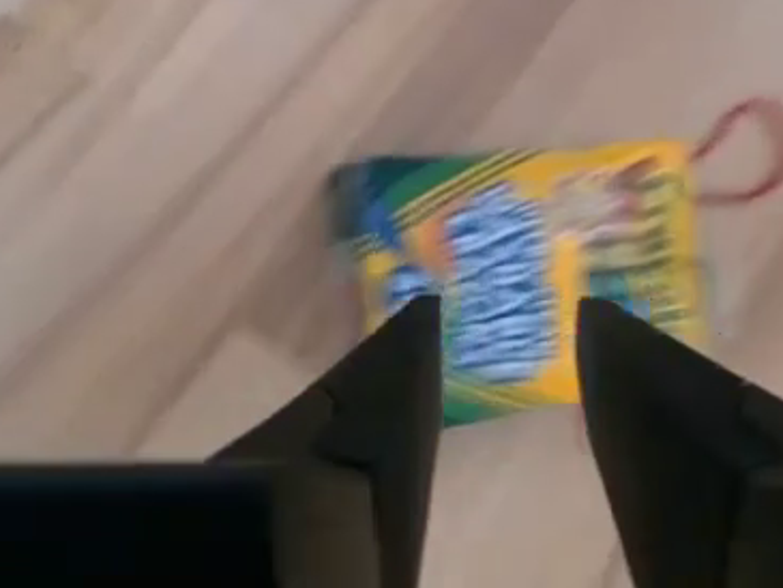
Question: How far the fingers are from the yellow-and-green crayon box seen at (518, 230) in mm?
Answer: Approximately 80 millimetres

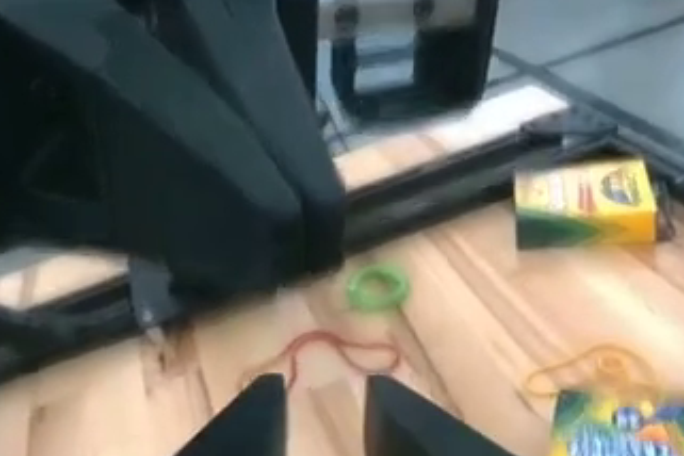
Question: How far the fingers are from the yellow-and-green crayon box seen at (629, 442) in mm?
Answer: Approximately 301 millimetres

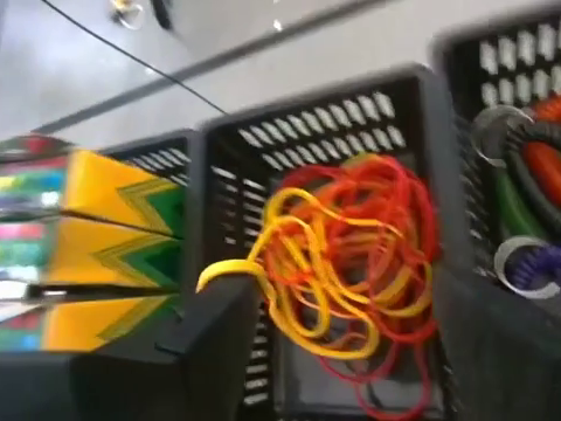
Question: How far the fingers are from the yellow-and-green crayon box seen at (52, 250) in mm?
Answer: Approximately 111 millimetres

